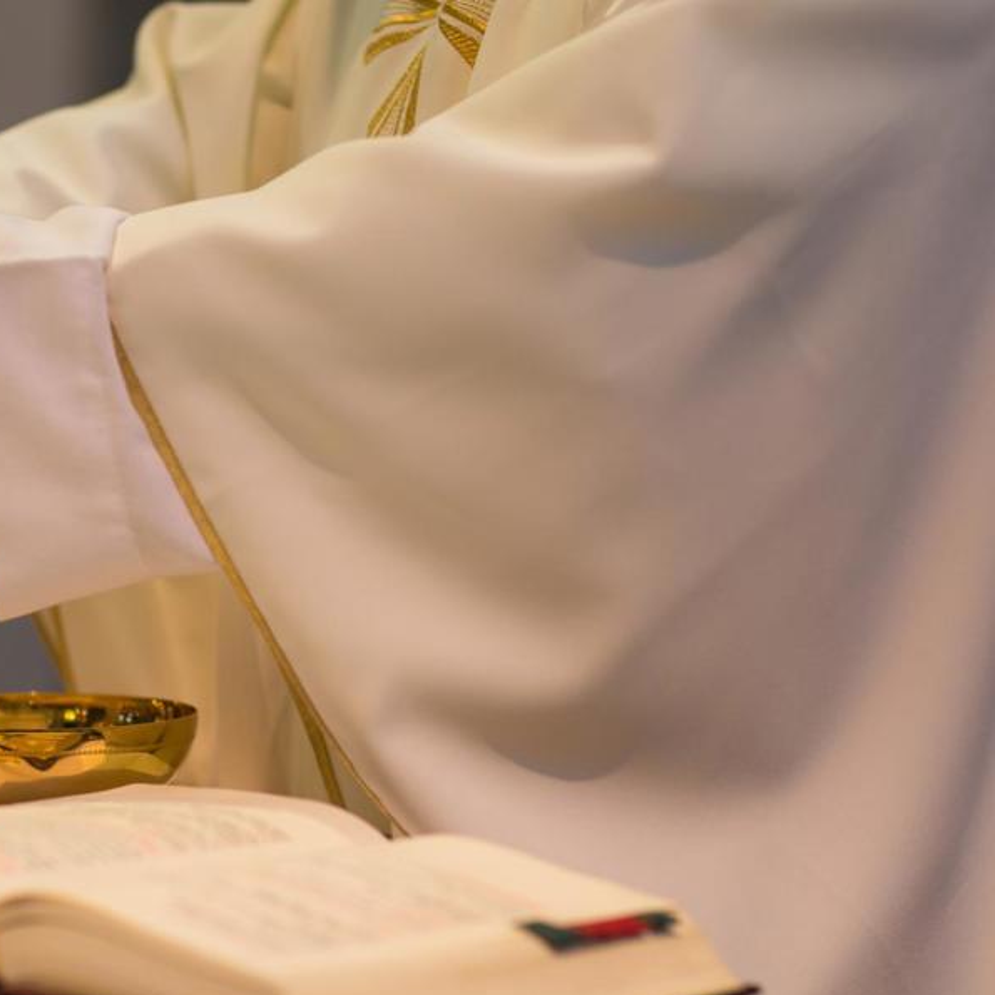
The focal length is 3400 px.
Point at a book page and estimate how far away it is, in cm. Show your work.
Position in the image: (352, 900)
Opposite edges: (19, 895), (654, 900)
Size in the image = √((654 - 19)² + (900 - 895)²) = 635 px
True size ≈ 23.5 cm
Distance = focal length · true size / size in the image = 3400 · 23.5 / 635 = 125.8 cm
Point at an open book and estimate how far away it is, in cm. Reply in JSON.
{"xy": [186, 910], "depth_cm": 122.7}
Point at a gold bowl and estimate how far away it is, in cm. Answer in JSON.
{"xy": [34, 743], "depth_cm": 152.2}
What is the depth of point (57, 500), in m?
1.571
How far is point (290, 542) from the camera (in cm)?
152.9
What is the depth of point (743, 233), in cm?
150.5
